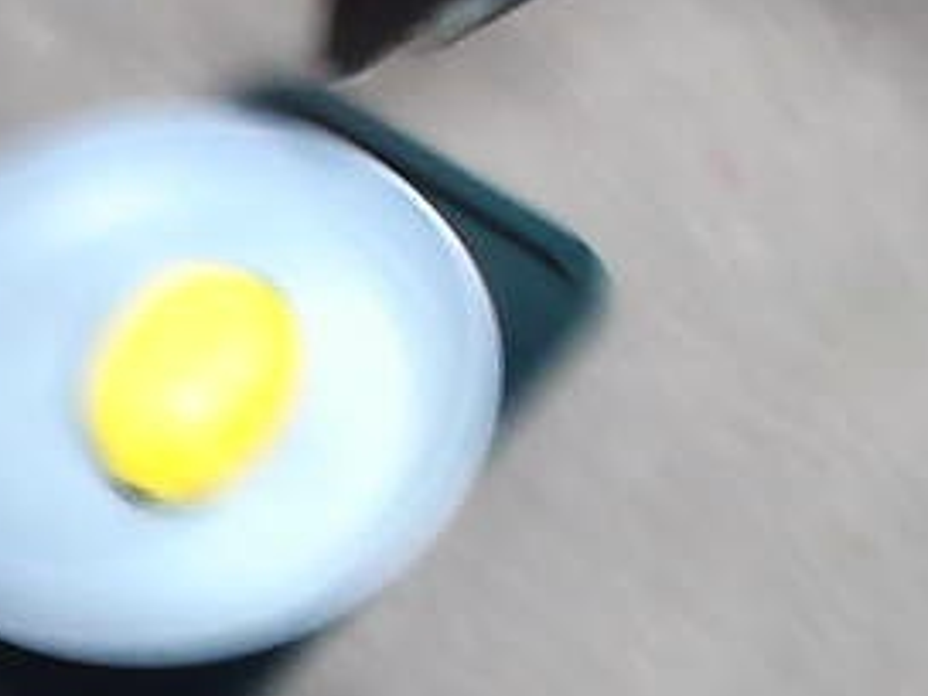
If this photo were printed as a transparency, would the lemon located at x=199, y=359 appear on the right or left when viewed face-down?
Answer: right
If you stood opposite the camera facing the lens, which side is the lemon on, right or left?
Answer: right
